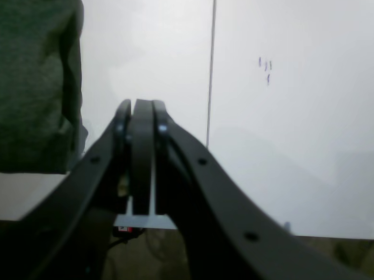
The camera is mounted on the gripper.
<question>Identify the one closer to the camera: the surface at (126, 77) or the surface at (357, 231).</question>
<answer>The surface at (126, 77)</answer>
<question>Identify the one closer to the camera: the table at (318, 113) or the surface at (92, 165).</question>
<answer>The surface at (92, 165)</answer>
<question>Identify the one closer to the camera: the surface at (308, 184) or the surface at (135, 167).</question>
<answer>The surface at (135, 167)</answer>
